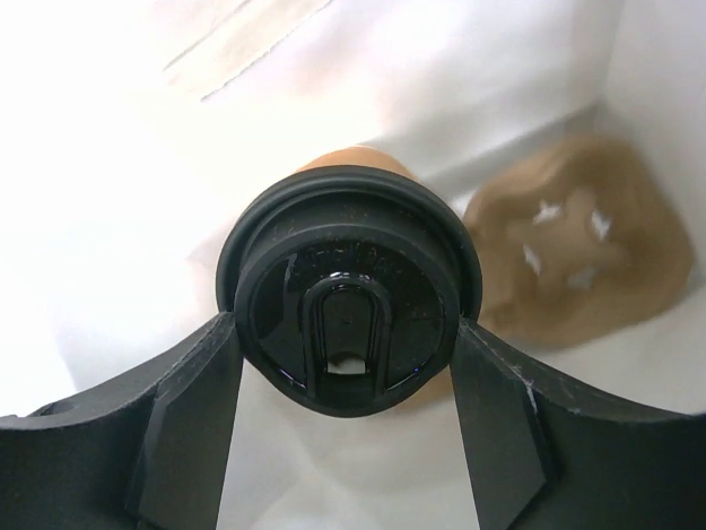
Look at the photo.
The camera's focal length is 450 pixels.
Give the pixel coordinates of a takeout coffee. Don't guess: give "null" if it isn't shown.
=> (x=347, y=289)
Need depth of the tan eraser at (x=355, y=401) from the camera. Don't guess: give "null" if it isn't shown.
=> null
